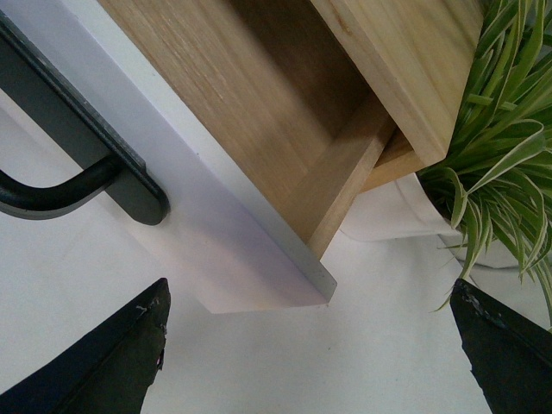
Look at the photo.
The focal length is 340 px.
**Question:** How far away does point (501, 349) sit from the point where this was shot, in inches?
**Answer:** 3.2

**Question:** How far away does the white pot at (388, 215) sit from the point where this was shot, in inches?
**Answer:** 14.1

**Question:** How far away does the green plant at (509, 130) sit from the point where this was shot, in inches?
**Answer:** 10.9

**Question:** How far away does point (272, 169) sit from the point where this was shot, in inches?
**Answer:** 8.4

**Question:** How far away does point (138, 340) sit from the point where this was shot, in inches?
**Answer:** 3.1

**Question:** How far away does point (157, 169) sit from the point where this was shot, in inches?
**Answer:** 4.2

